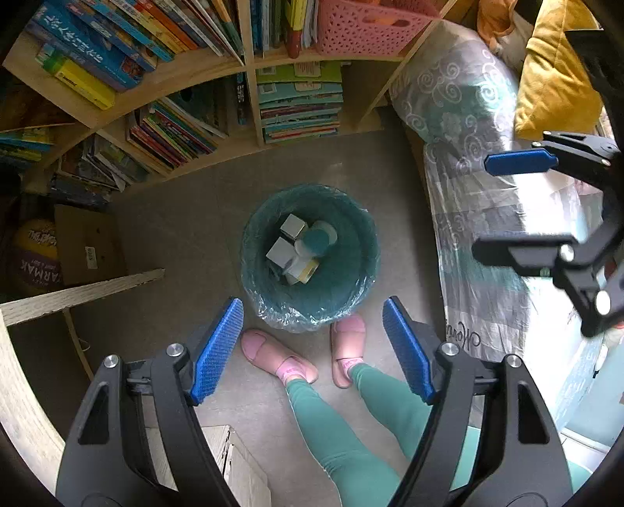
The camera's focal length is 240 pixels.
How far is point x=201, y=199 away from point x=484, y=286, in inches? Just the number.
30.4
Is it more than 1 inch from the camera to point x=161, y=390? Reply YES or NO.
YES
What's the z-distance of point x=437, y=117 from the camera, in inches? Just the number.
16.6
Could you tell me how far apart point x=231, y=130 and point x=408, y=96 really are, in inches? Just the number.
19.8
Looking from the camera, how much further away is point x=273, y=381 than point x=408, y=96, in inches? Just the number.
7.0
